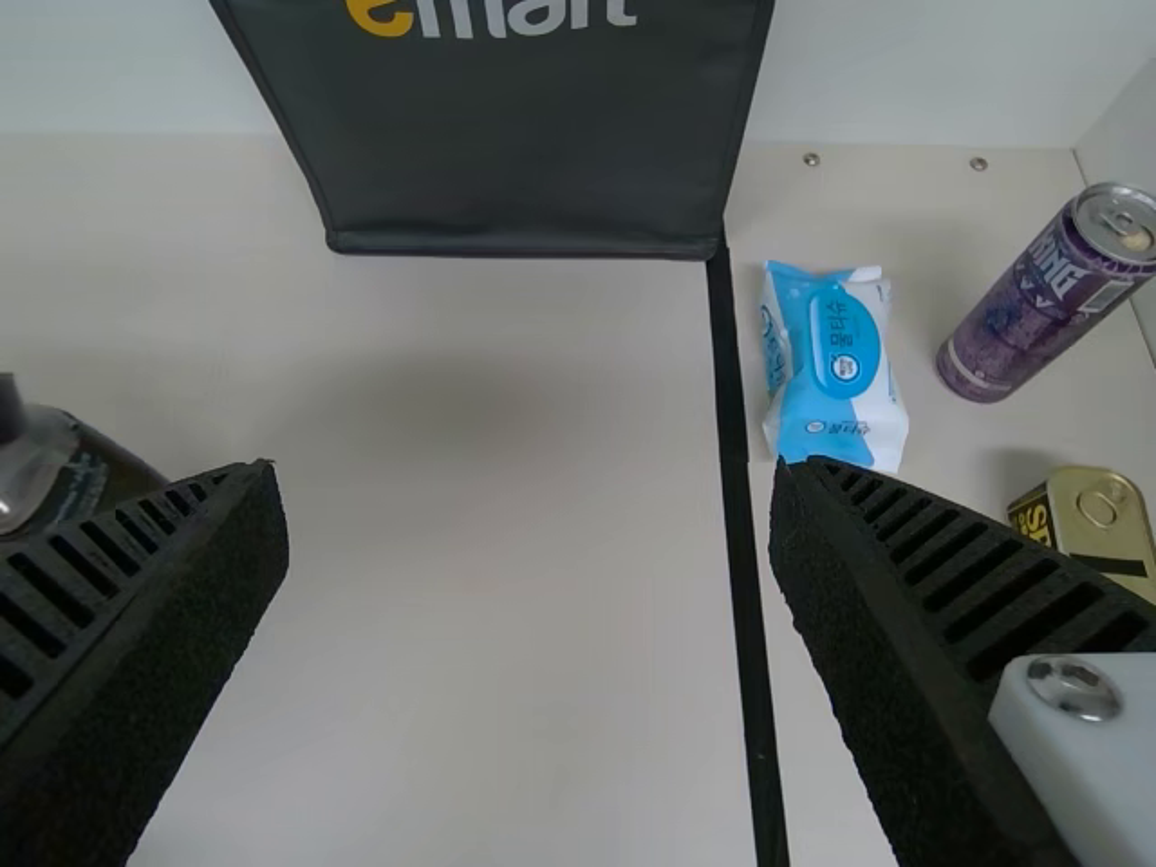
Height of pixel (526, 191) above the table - 6.1 centimeters
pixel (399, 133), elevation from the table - 11.3 centimeters
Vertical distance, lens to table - 43.4 centimeters
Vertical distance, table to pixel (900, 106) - 3.4 centimeters
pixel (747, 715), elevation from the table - 0.0 centimeters
